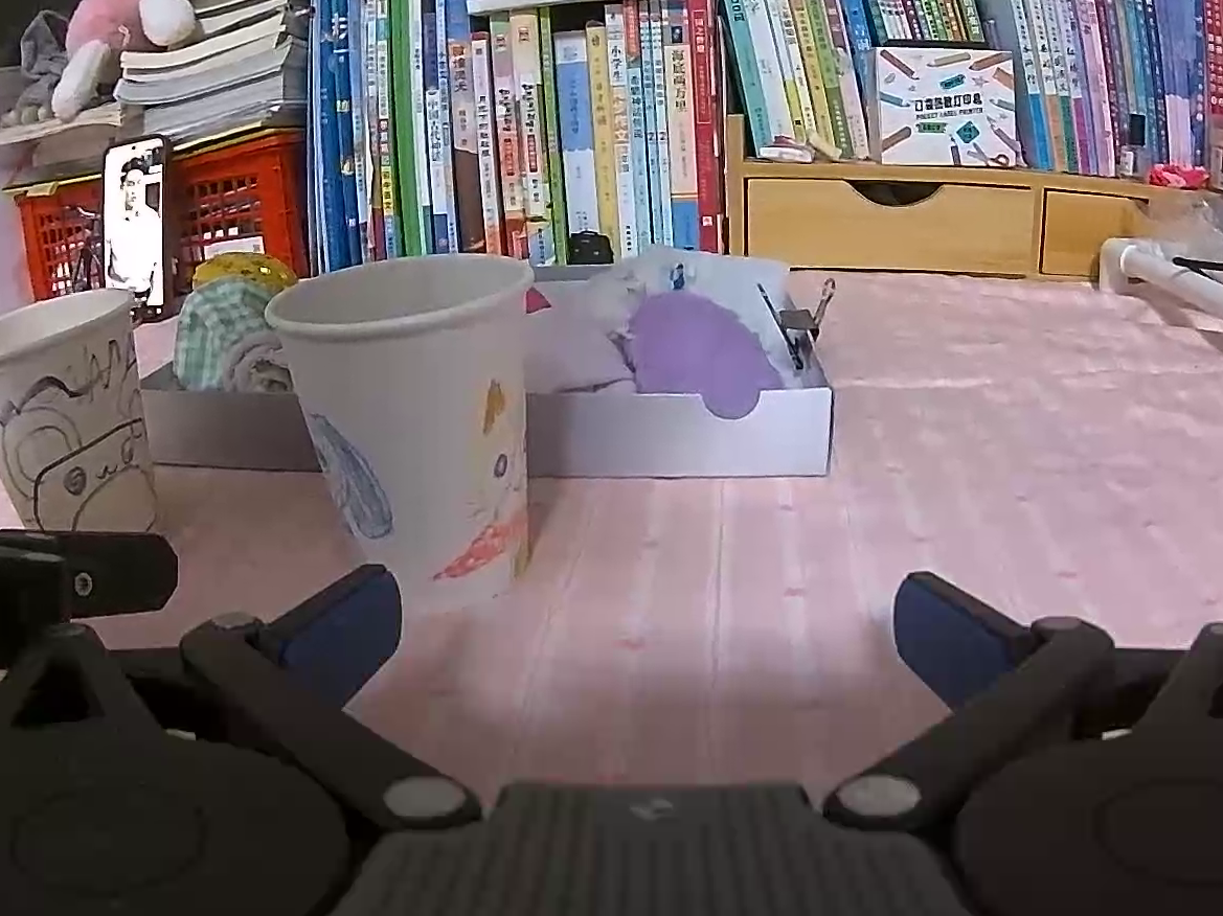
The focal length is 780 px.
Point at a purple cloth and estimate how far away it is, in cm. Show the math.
Location: (689, 345)
Edge pixels: (630, 331), (780, 377)
Size in the image = √((780 − 630)² + (377 − 331)²) = 157 px
Actual size ≈ 6.4 cm
Distance from the camera = focal length × actual size / size in the image = 780 × 6.4 / 157 = 31.8 cm
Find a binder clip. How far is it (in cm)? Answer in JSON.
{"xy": [799, 326], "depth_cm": 34.8}
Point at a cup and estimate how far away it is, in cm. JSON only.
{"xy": [404, 355], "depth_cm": 17.7}
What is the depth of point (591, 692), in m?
0.183
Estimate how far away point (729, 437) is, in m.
0.280
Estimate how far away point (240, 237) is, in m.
0.622
